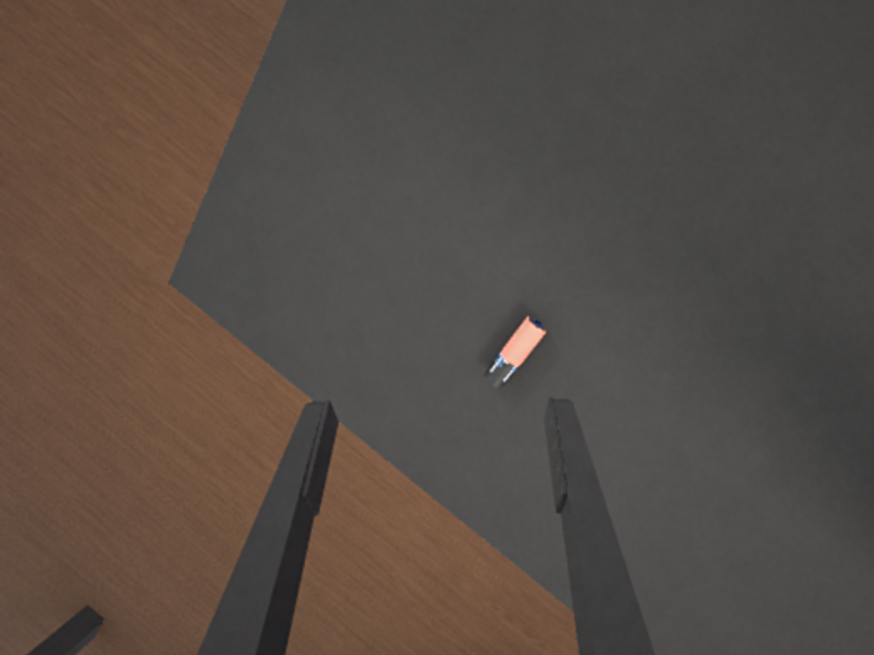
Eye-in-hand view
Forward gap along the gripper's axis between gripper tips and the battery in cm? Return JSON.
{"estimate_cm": 18.3}
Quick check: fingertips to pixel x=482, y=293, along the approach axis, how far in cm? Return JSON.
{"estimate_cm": 23.2}
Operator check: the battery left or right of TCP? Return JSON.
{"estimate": "right"}
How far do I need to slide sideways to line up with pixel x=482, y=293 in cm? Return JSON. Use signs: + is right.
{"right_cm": 2.1}
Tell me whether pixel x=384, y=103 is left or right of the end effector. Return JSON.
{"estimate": "left"}
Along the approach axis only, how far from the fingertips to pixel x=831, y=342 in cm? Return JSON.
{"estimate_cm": 15.7}
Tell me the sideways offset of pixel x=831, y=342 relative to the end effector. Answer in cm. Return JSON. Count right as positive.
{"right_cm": 29.0}
